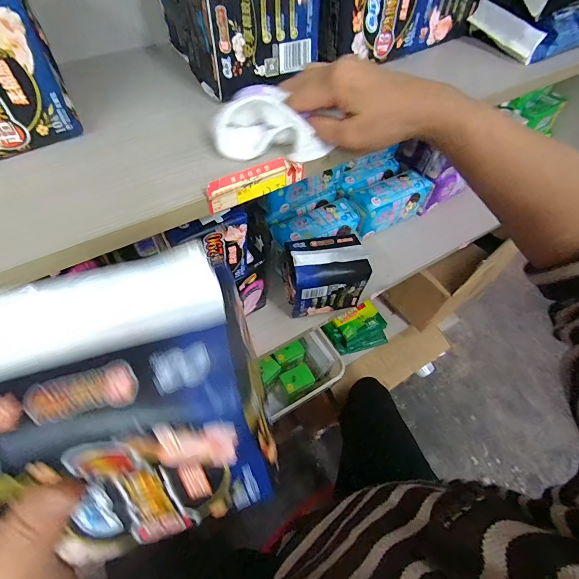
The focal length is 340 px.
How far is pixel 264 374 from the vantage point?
2.404 feet

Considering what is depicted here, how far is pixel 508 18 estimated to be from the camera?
0.402 meters

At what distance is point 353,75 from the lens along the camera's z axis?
247 mm

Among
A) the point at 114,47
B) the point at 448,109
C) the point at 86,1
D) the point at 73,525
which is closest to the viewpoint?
the point at 73,525

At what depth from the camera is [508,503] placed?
25.3 centimetres

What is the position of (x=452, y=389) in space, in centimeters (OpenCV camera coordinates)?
(59.4, 36.6, 123.7)

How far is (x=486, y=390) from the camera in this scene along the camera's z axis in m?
1.226

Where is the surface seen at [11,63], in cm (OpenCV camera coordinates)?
(-19.6, -15.9, 23.8)

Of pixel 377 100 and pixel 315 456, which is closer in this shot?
pixel 377 100

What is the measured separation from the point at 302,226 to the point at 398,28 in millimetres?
283

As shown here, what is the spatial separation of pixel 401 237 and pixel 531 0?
460mm

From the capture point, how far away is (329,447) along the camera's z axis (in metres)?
1.024

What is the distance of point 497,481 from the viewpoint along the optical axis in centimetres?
106.7

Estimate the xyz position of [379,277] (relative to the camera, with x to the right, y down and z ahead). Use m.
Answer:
(0.164, -0.022, 0.618)

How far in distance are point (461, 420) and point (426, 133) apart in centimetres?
119.0

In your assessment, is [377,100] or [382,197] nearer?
[377,100]

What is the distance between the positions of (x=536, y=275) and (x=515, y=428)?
1.136m

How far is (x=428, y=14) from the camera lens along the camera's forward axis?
15.58 inches

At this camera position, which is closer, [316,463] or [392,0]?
[392,0]

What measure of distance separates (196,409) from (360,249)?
16.39 inches

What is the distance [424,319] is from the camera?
2.843 feet

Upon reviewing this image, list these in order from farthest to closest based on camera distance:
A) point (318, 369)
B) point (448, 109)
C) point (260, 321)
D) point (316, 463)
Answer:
point (316, 463) > point (318, 369) > point (260, 321) > point (448, 109)

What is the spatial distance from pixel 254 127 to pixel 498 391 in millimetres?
1319
